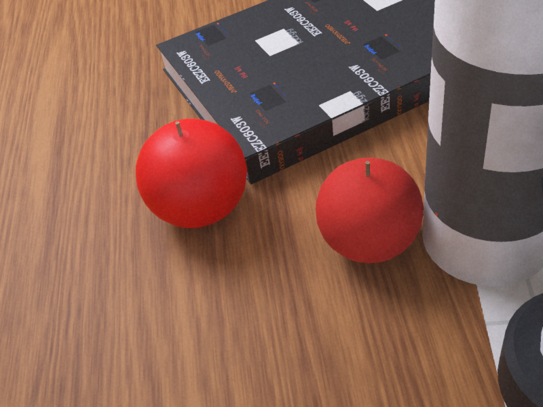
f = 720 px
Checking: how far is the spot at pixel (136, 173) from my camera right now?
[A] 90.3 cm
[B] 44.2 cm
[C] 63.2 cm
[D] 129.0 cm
[B] 44.2 cm
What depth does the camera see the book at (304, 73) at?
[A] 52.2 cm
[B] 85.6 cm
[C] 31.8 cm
[A] 52.2 cm
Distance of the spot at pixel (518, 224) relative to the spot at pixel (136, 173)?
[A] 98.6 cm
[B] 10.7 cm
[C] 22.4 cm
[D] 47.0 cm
[C] 22.4 cm
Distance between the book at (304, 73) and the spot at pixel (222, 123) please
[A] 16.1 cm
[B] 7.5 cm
[B] 7.5 cm
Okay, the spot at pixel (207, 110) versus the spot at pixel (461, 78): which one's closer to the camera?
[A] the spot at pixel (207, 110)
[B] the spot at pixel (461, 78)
[B] the spot at pixel (461, 78)
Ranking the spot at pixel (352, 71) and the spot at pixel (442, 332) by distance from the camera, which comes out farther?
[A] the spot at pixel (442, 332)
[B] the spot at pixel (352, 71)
[B] the spot at pixel (352, 71)
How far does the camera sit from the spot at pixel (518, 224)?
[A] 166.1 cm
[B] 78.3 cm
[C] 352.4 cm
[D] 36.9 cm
[D] 36.9 cm
